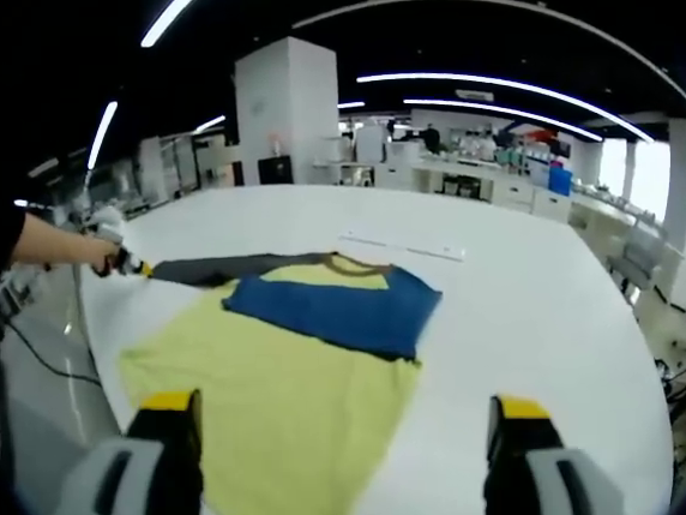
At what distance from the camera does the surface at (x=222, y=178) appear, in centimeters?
544.0 centimeters

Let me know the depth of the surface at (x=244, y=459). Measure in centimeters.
15.8 centimeters

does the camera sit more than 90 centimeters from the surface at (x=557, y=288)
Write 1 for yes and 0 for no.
0

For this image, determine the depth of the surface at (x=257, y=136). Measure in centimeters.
303.2 centimeters

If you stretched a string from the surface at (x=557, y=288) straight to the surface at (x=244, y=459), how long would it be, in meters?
0.544 meters

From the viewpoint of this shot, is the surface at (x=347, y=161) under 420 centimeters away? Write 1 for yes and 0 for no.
1

